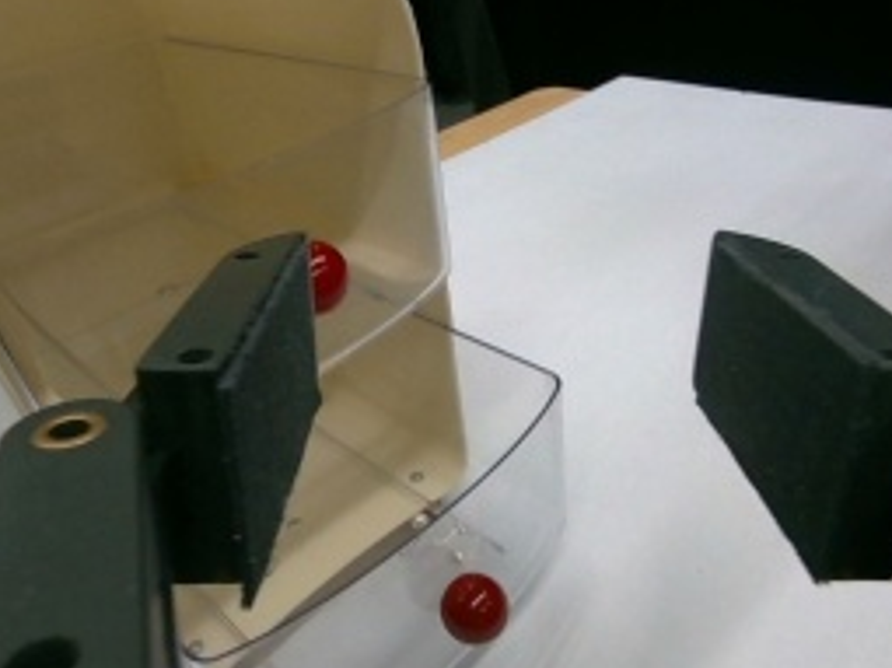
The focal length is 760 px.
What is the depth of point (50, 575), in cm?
5.8
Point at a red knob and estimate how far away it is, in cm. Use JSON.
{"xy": [473, 606], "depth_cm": 18.8}
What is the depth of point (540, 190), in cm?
54.0
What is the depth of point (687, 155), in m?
0.563
